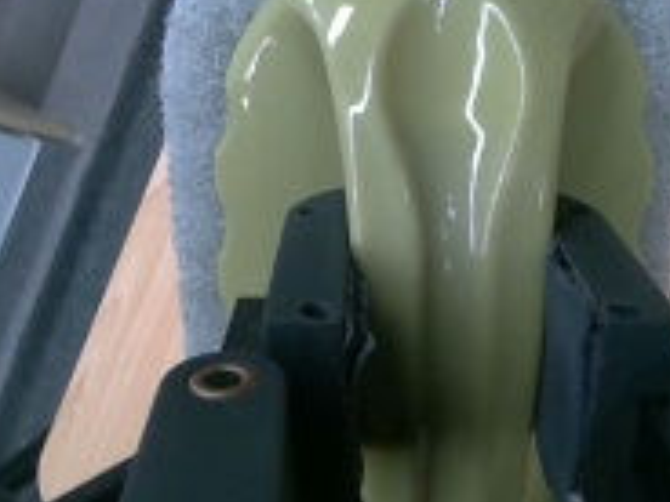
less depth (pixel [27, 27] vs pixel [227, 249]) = Pixel [227, 249]
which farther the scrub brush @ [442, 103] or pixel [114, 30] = Pixel [114, 30]
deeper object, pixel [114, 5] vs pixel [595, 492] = Pixel [114, 5]
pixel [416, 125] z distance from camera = 8.6 centimetres
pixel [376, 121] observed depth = 8.5 centimetres
